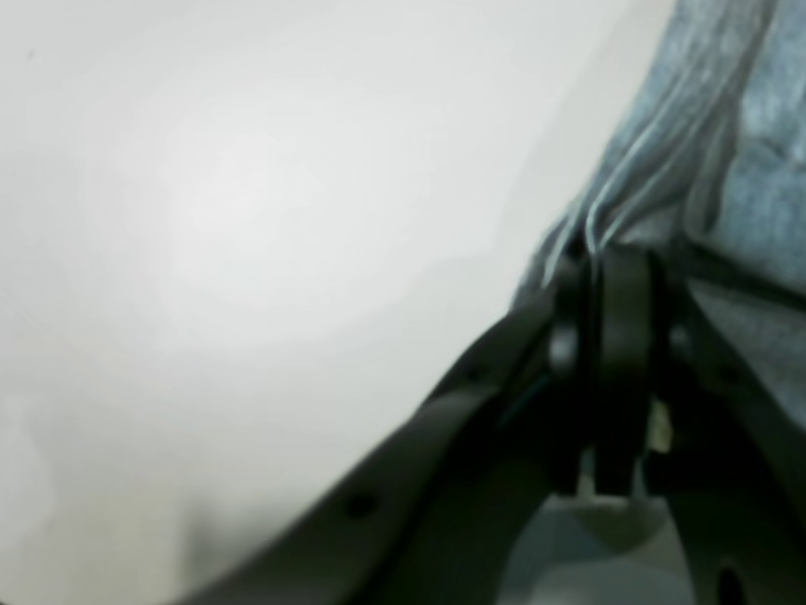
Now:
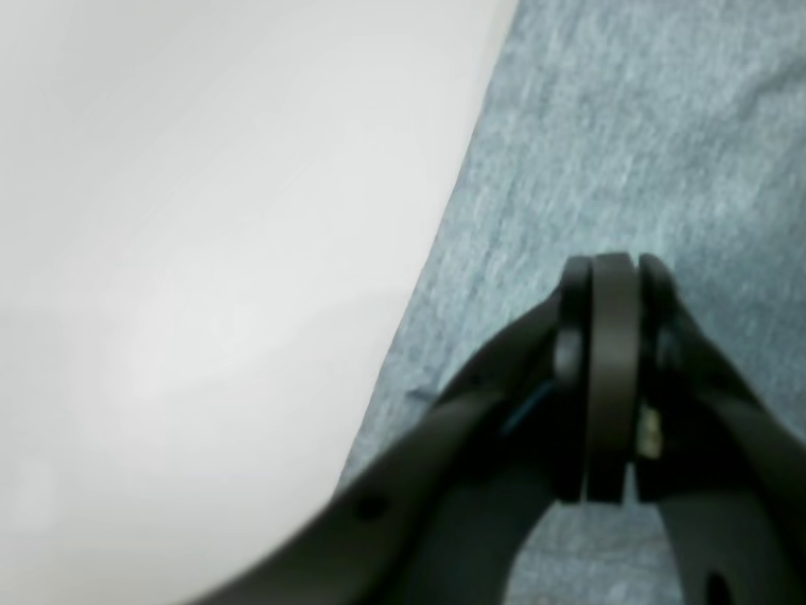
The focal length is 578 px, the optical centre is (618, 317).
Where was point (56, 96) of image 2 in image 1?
out of view
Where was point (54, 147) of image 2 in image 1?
out of view
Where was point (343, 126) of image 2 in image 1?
out of view
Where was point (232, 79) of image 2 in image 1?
out of view
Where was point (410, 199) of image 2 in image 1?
out of view
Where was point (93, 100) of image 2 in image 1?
out of view
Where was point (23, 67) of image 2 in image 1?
out of view
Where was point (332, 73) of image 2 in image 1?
out of view
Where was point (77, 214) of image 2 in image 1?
out of view
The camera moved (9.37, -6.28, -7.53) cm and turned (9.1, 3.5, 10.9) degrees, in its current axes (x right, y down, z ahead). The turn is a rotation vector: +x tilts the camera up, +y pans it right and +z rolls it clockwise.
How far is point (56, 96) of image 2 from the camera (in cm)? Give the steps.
Same point in image 1: out of view, so can't triangulate
Depth by eye ≈ 16.6 cm
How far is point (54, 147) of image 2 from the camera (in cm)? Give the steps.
Same point in image 1: out of view, so can't triangulate
Depth by eye ≈ 16.6 cm
